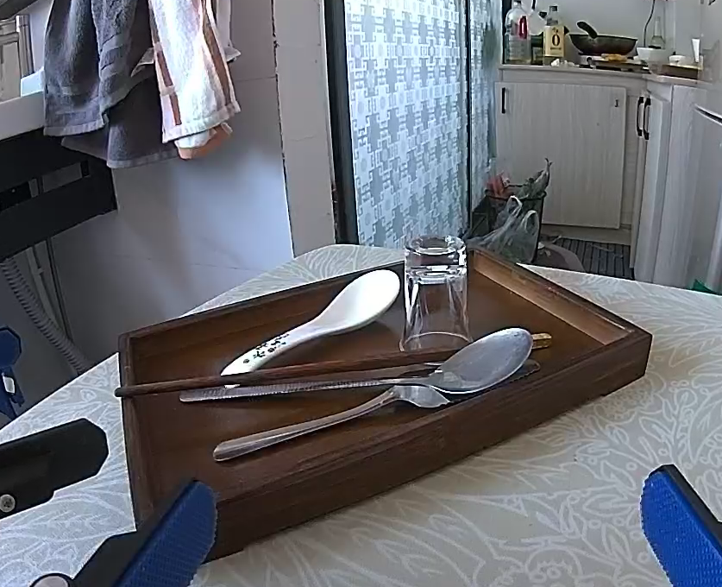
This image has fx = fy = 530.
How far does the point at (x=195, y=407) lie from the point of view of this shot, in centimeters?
Around 28.0 cm.

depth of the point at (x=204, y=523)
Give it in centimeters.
Around 10.0 cm.

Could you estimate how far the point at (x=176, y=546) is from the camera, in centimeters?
Around 8.7 cm.

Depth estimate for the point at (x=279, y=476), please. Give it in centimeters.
Around 20.2 cm.

